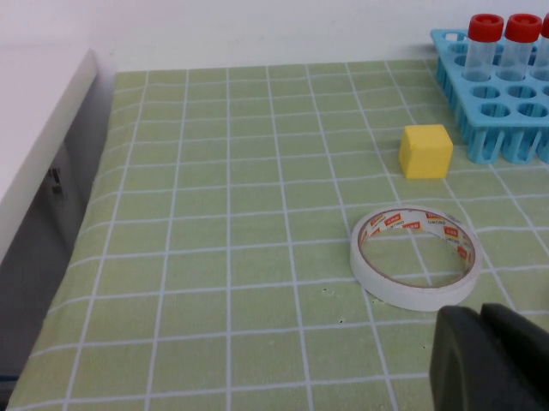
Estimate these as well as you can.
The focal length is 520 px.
### What's the straight distance from the spot at (418, 131) over to the spot at (69, 44)? Give it in centimeters.
Best guess: 45.5 centimeters.

### Between the spot at (186, 167) and the spot at (59, 384), which is at greater depth?
The spot at (186, 167), I'd say.

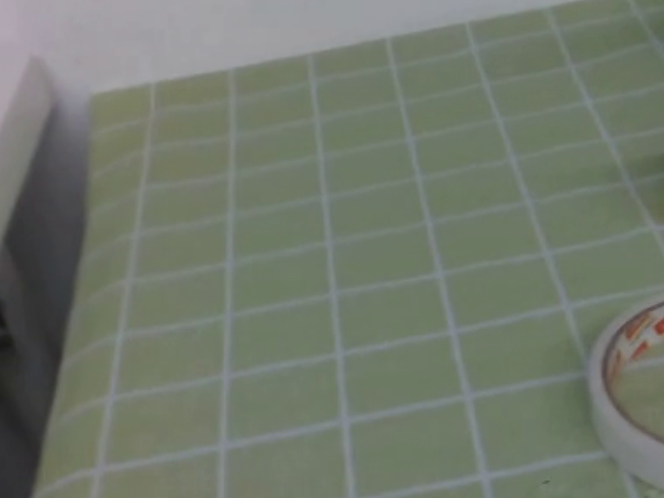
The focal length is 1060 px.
### What's the straight distance from the spot at (350, 117) over to the spot at (383, 278)? Give it in centimeters.
Best guess: 16.9 centimeters.

### Between the spot at (642, 442) and the spot at (364, 420), which is at greater depth?
The spot at (364, 420), I'd say.

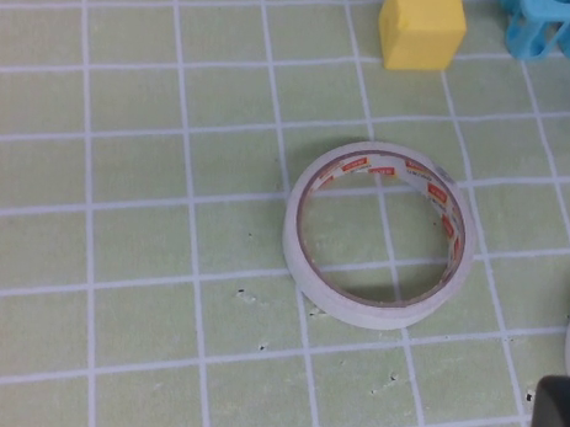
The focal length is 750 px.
### What's the straight distance from the spot at (232, 335) over to the spot at (286, 155)? Give it in centimeters.
Best guess: 11.3 centimeters.

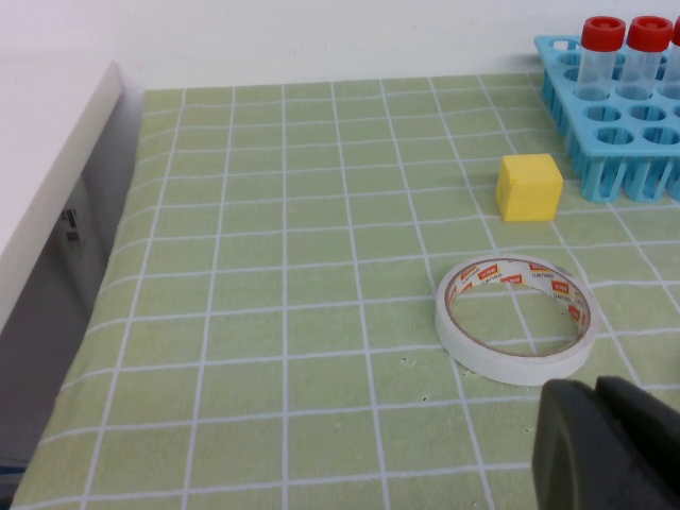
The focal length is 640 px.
### What's the straight distance from the spot at (214, 242) over to the spot at (588, 407)? Give it in centimeters.
Best guess: 43.2 centimeters.

